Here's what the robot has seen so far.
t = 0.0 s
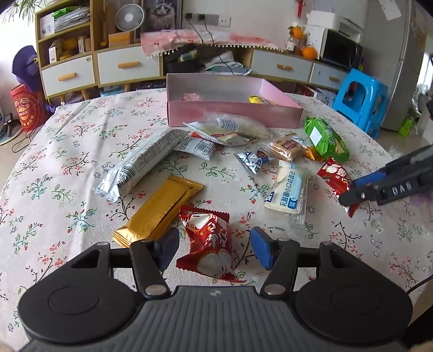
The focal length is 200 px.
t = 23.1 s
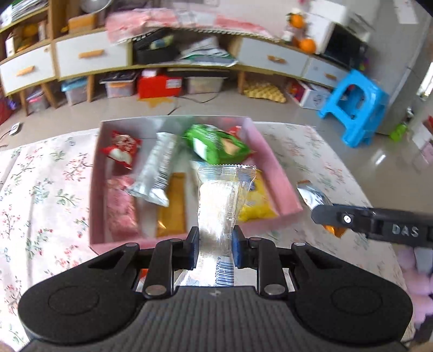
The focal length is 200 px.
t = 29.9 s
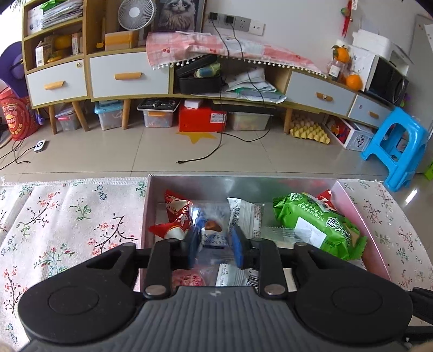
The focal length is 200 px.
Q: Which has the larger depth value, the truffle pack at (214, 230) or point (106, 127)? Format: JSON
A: {"result": "point (106, 127)"}
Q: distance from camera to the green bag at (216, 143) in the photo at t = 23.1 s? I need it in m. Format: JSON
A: {"result_m": 0.246}
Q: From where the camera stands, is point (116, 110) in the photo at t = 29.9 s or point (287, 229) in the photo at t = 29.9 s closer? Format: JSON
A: {"result": "point (287, 229) in the photo at t = 29.9 s"}
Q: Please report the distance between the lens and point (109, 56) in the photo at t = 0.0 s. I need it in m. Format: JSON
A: {"result_m": 0.826}
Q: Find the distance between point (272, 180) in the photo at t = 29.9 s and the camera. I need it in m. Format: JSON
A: {"result_m": 0.233}
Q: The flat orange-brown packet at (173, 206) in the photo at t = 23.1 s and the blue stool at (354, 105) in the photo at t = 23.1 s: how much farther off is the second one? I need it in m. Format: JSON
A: {"result_m": 0.977}
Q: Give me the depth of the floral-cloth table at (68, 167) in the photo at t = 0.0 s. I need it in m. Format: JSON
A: {"result_m": 0.228}
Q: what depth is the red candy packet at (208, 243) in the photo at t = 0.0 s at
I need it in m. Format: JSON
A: {"result_m": 0.138}
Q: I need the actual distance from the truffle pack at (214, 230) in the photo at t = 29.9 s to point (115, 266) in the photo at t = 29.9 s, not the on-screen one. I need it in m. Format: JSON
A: {"result_m": 0.088}
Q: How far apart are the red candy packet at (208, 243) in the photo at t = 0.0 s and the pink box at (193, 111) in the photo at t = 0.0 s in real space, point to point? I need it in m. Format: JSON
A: {"result_m": 0.230}
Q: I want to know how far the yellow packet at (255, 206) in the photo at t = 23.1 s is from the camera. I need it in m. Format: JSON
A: {"result_m": 0.254}
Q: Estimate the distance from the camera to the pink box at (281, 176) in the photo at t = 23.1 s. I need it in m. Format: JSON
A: {"result_m": 0.276}
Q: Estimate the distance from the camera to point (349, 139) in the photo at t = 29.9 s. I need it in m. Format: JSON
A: {"result_m": 1.074}
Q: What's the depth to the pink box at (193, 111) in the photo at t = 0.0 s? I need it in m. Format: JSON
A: {"result_m": 0.305}
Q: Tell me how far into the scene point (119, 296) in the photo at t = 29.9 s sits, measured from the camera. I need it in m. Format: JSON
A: {"result_m": 0.052}
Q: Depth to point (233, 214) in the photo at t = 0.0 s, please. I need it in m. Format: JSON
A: {"result_m": 0.201}
